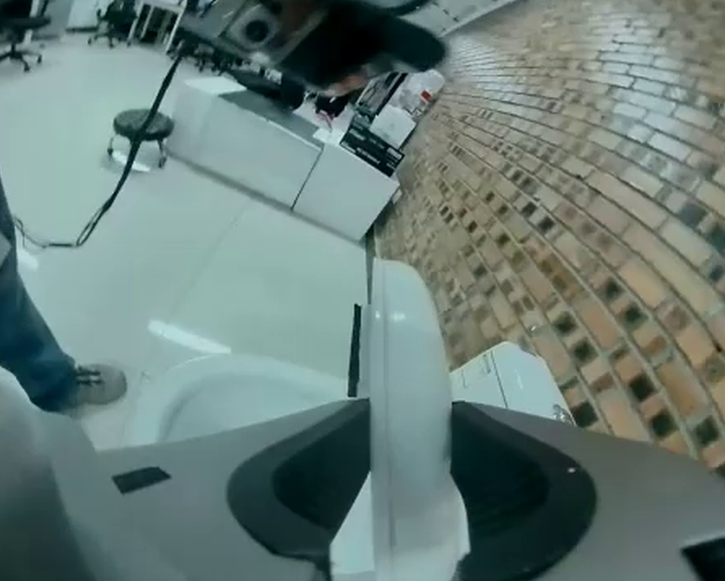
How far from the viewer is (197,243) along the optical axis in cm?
101.0

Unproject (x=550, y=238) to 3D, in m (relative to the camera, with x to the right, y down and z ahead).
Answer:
(0.489, -0.137, 0.516)

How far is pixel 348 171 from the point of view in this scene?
136.8cm

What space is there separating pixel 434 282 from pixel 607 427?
0.723m

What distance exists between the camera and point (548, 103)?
608 mm

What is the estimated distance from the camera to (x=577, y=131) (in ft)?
1.582

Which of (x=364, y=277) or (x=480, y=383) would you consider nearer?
(x=480, y=383)

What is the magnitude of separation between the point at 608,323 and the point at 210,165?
188.1cm

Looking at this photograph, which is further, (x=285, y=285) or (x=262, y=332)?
(x=285, y=285)

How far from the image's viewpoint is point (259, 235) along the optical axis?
4.108 ft

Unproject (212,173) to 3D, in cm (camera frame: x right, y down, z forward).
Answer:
(-93.3, -68.5, 132.6)

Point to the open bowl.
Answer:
[218,399]

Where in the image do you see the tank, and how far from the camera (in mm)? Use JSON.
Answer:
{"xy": [525, 383], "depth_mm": 337}

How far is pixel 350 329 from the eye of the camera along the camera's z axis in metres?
1.175

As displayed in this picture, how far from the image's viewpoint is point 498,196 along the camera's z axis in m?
0.743

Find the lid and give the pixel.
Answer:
[405, 406]

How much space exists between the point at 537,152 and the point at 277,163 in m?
1.318

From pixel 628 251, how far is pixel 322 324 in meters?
1.095

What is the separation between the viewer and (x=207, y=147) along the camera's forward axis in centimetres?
121.4

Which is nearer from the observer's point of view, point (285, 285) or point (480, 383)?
point (480, 383)
